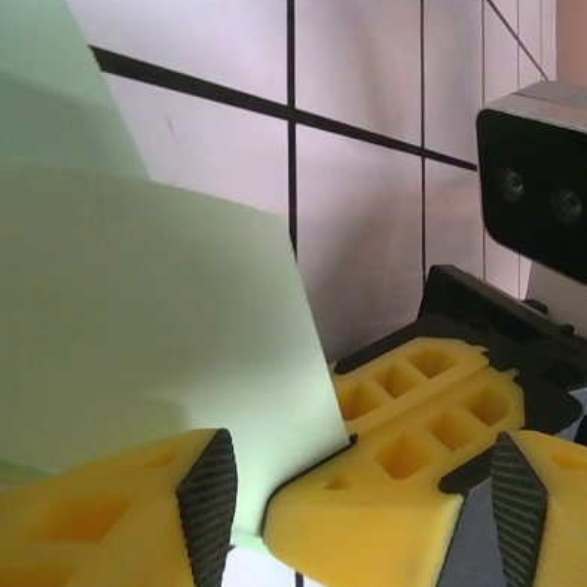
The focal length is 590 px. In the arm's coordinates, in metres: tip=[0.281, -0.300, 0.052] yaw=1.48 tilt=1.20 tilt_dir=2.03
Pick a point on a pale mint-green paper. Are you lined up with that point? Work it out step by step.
Pale mint-green paper: at (79, 314)
Going straight down, the gripper lands at: (195, 431)
Offset right in the image ≈ -0.020 m
Offset up in the image ≈ 0.023 m
Image right, in the arm's axes = (cos(yaw), sin(yaw)) = (cos(1.48), sin(1.48)) = (0.091, 0.996)
Image up, in the arm's axes = (-sin(yaw), cos(yaw)) = (-0.996, 0.091)
Move = offset right * image right + offset up * image up = -0.020 * (0.091, 0.996) + 0.023 * (-0.996, 0.091) = (-0.025, -0.018) m
Goal = tip + move = (0.281, -0.300) + (-0.025, -0.018) = (0.256, -0.318) m
Distance to move = sqrt((-0.025)^2 + (-0.018)^2) = 0.031 m
Lined up (within 0.02 m)? 0.031 >= 0.02, so no
